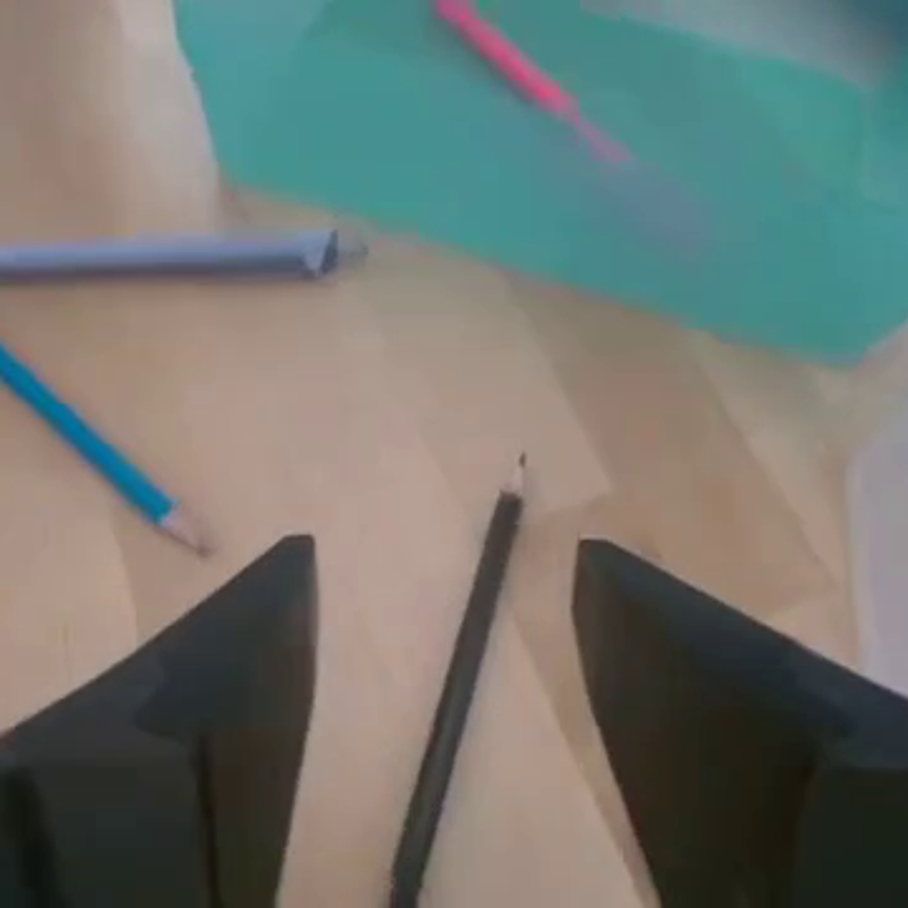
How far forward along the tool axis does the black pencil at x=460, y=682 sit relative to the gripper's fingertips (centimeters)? 7.9 cm from the fingertips.
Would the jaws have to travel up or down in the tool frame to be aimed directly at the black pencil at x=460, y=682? Move down.
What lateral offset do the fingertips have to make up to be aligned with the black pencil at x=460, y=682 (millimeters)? Looks like 10 mm right.
